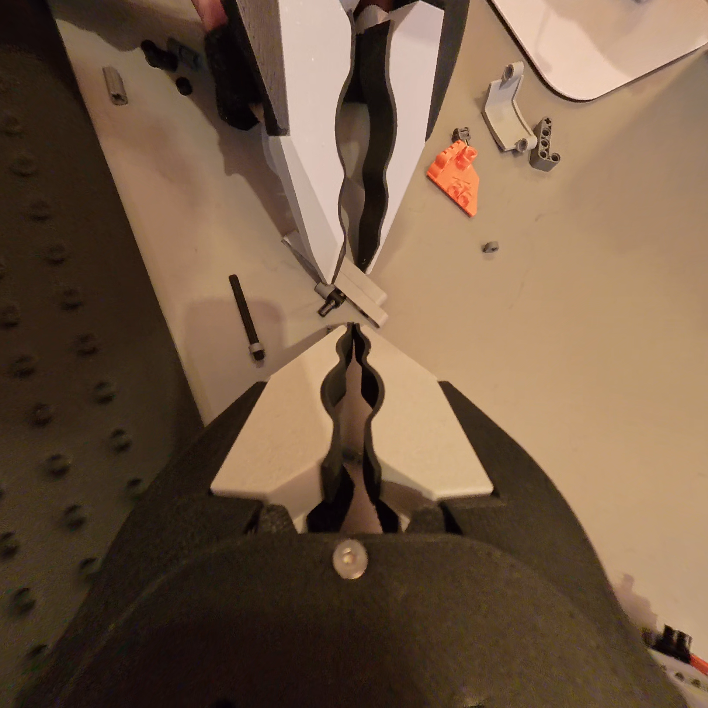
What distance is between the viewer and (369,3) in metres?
0.115

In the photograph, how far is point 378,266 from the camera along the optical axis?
0.171 meters

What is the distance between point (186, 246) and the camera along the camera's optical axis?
0.519 feet

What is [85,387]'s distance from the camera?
12.5cm

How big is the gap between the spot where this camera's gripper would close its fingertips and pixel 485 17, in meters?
0.242

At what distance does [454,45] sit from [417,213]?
0.071 meters

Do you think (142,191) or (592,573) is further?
(142,191)

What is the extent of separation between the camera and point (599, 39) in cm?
21.1

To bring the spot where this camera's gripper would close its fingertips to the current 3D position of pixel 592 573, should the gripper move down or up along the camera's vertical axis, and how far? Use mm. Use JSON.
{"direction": "down", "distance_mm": 53}

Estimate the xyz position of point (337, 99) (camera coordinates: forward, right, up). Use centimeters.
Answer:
(10.4, -0.6, 8.9)

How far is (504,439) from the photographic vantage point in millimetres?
76

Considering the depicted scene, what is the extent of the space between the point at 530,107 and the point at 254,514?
0.916 feet

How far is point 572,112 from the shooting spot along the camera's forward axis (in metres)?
0.204

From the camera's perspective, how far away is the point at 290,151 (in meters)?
0.106

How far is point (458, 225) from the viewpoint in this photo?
181 millimetres

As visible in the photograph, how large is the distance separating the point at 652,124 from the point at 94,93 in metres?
0.358

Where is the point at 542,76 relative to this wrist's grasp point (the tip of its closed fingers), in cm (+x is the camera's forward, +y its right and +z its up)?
(4.9, 12.7, 17.4)

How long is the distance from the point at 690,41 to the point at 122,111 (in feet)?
1.295

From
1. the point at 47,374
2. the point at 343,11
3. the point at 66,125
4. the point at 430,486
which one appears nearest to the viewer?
the point at 430,486

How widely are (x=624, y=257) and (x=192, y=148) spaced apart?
0.892 ft

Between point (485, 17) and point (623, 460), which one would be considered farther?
point (485, 17)

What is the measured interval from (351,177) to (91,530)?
211 millimetres

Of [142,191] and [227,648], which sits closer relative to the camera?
[227,648]

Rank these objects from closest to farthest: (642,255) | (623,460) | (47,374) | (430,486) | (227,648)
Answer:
(227,648), (430,486), (47,374), (623,460), (642,255)

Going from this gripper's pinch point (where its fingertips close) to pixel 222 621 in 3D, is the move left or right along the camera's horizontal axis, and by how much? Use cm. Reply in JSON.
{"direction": "left", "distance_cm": 1.9}

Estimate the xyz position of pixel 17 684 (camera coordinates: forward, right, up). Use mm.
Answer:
(108, -122, -120)

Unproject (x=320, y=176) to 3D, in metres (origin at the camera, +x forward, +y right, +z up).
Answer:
(0.115, -0.013, 0.069)
